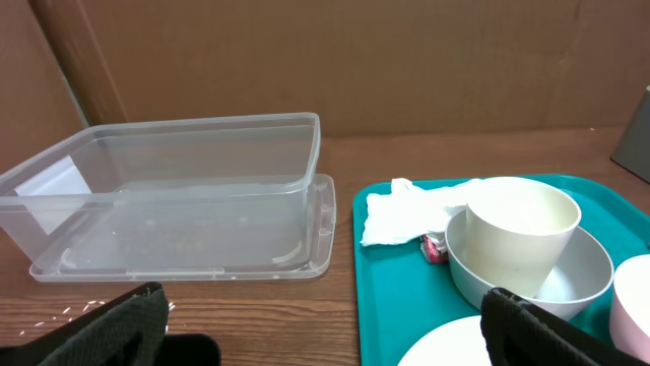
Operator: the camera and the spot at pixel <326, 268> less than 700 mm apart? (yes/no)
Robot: Yes.
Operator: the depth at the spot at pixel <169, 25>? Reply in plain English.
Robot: The range from the camera to the spot at pixel <169, 25> is 551 mm.
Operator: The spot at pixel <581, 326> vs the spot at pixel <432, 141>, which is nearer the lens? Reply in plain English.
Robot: Comparing the spot at pixel <581, 326> with the spot at pixel <432, 141>, the nearer to the camera is the spot at pixel <581, 326>.
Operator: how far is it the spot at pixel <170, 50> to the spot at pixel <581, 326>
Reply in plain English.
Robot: The vector from the spot at pixel <170, 50> to the spot at pixel <581, 326> has a length of 667 mm.
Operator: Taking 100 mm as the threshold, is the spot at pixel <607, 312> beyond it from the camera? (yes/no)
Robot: Yes.
